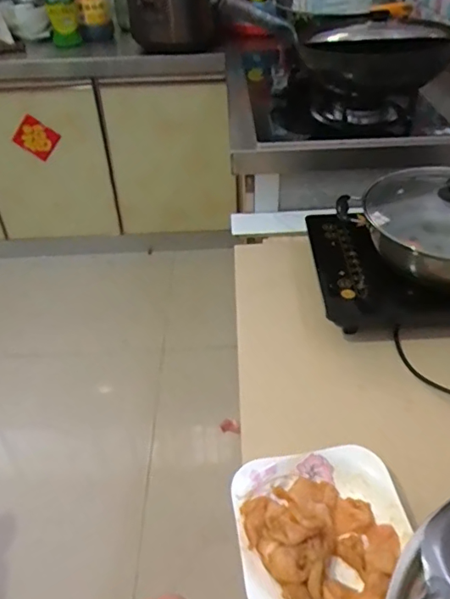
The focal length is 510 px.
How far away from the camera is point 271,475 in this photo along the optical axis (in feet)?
1.969

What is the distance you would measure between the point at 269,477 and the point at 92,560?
89.1cm

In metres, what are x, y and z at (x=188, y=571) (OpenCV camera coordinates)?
(-0.087, 0.654, 1.260)

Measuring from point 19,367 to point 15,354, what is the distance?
0.048 m

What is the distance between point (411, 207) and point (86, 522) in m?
1.078

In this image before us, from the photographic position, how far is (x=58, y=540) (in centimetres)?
130.5

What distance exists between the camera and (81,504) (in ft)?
4.425

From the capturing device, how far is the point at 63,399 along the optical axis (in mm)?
1721

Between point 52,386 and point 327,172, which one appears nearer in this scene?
point 327,172

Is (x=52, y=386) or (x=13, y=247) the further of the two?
(x=13, y=247)

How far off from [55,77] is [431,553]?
1.717m

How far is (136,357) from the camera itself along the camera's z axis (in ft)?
5.872

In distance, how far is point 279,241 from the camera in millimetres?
1034

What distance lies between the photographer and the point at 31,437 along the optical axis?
1627 millimetres

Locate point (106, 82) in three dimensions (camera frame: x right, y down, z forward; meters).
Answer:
(-0.380, -0.697, 1.632)

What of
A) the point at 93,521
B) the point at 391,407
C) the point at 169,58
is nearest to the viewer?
the point at 391,407

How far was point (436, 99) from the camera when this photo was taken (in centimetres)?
137.2

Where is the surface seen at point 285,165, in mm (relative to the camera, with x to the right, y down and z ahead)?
(126, -280, 1059)

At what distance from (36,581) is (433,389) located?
1.071 m

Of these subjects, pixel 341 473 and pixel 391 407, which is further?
pixel 391 407

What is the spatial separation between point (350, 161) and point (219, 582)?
101.7cm

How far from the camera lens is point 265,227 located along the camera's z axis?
1.097 m

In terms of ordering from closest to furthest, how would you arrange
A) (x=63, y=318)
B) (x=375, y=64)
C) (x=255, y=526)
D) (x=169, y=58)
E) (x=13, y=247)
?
1. (x=255, y=526)
2. (x=375, y=64)
3. (x=169, y=58)
4. (x=63, y=318)
5. (x=13, y=247)
